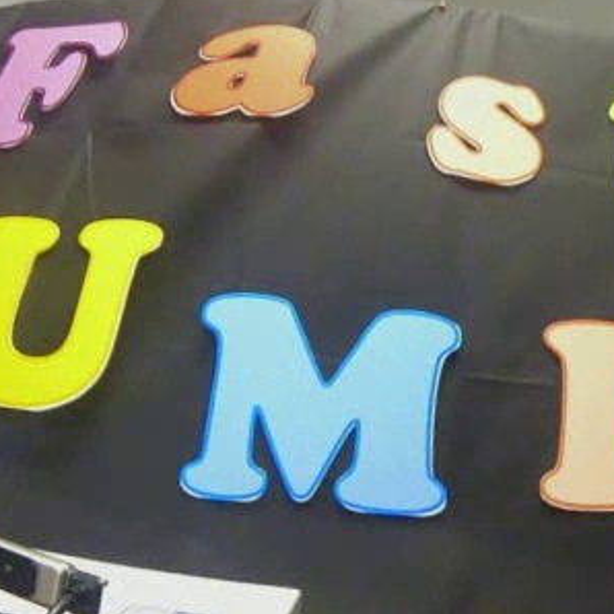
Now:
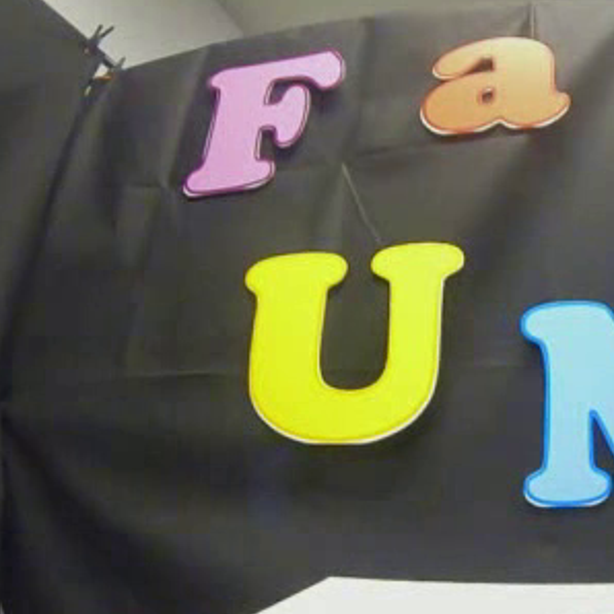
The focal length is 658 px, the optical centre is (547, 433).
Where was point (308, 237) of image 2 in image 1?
[36, 202]
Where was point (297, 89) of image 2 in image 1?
[77, 55]
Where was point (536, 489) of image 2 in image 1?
[192, 479]
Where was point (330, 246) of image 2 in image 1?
[51, 212]
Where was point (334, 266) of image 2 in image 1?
[48, 233]
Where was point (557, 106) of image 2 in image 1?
[298, 97]
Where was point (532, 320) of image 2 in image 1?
[214, 308]
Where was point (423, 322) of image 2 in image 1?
[110, 298]
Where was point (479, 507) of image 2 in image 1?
[137, 490]
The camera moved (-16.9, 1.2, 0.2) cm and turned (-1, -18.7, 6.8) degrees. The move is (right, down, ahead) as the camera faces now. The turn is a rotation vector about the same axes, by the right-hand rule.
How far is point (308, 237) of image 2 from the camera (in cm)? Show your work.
Match in image 1: (36, 202)
Lens distortion: too large to triangulate
Depth: about 90.2 cm
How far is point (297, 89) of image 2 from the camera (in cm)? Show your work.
Match in image 1: (77, 55)
Lens distortion: too large to triangulate
Depth: about 94.9 cm
